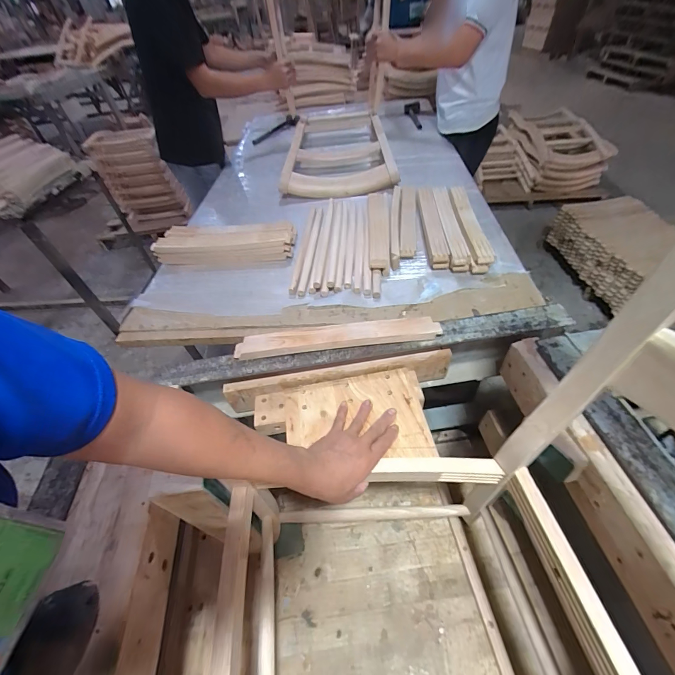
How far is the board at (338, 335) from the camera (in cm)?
63.3
